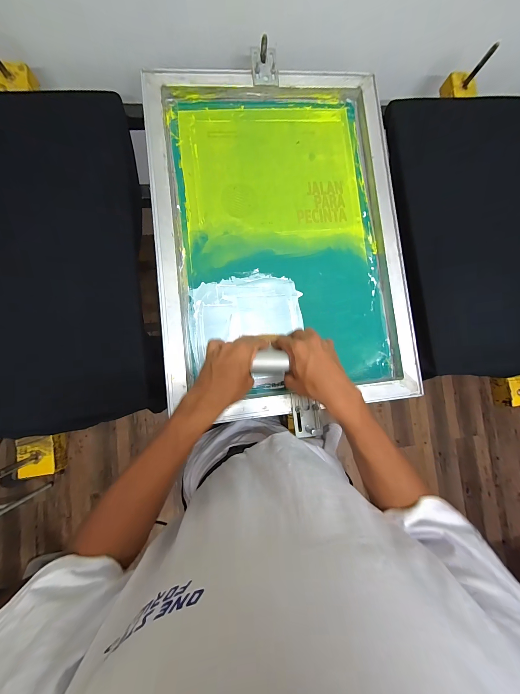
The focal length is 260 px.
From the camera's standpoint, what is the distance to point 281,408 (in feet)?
1.51

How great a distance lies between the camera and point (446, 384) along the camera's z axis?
142.0 cm

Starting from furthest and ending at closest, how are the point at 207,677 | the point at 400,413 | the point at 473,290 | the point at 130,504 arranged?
the point at 400,413 → the point at 473,290 → the point at 130,504 → the point at 207,677

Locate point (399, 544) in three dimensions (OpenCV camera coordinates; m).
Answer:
(0.130, 0.183, 0.240)

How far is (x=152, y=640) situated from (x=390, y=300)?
0.55 metres

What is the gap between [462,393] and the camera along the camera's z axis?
1440mm

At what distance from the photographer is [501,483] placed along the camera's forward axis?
1447 millimetres

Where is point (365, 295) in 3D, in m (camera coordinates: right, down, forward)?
(0.213, -0.103, 0.521)

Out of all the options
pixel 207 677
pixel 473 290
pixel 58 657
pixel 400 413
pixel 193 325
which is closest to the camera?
pixel 207 677

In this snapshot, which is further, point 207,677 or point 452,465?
point 452,465

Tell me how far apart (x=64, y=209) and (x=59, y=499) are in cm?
135.1

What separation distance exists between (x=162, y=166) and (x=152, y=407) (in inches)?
17.39

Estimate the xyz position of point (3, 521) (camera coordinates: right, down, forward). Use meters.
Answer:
(-1.126, 0.766, 1.133)

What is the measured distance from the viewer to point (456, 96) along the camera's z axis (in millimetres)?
620

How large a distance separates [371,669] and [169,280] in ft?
1.59

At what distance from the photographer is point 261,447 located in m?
0.41

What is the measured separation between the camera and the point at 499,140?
2.107 ft

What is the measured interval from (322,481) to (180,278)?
0.41 meters

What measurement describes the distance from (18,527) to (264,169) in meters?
1.71

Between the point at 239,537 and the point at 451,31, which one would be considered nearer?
the point at 239,537

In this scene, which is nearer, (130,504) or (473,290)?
(130,504)

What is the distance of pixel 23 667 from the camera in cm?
17.9

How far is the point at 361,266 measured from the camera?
0.52 meters
